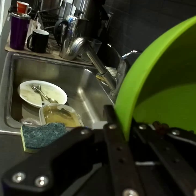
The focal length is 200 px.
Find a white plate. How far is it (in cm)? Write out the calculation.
Position in the image: (56, 91)
Endpoints: (19, 94), (66, 94)
Span in the image = 66 − 19 = 47 px
Real span ≈ 21.3 cm
Depth = focal length × real span / span in the image = 200 × 21.3 / 47 = 90.6 cm
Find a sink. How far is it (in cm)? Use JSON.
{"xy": [84, 99], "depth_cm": 98.1}
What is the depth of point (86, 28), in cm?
102.0
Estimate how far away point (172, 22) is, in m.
0.777
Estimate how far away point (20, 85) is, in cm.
87.4
